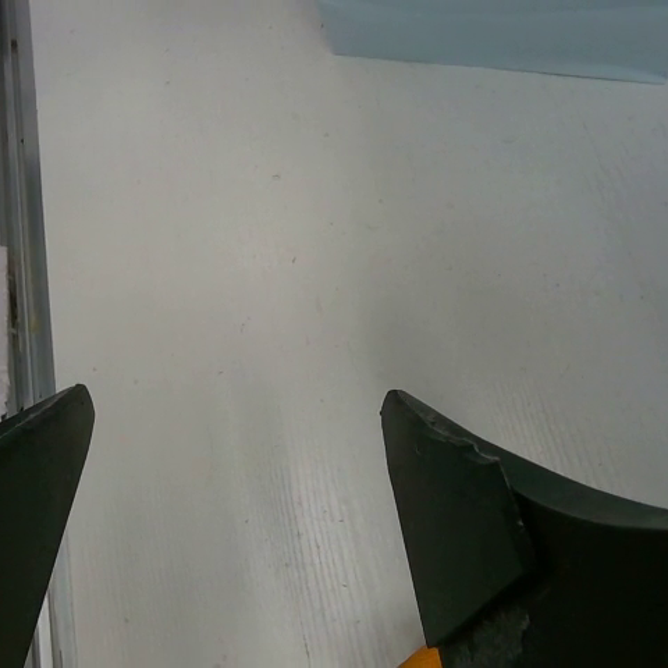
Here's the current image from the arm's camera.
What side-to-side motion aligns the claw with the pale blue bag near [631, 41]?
20.3 cm to the right.
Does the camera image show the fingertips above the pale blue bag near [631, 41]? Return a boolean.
False.
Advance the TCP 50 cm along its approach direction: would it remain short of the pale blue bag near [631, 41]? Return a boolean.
False
